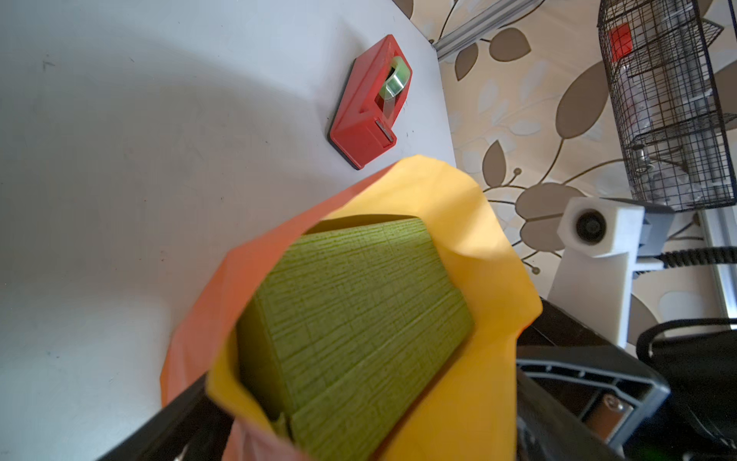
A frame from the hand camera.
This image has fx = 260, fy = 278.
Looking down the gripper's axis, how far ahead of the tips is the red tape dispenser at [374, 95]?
27.5 cm
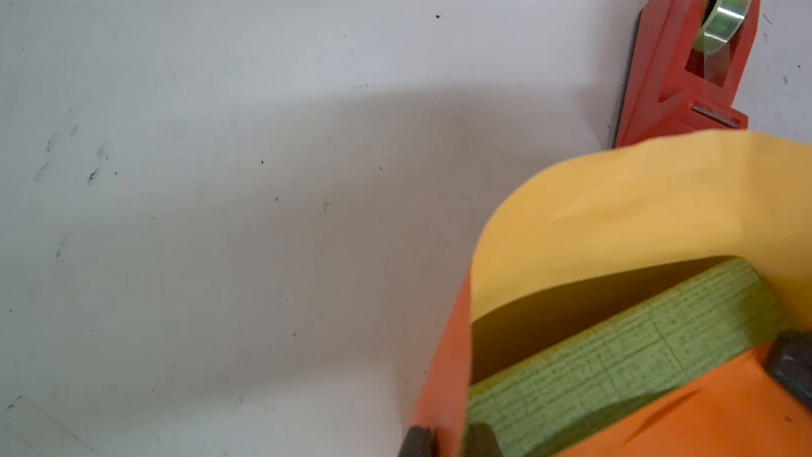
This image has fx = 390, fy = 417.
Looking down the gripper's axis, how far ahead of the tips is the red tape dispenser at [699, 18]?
23.2 cm
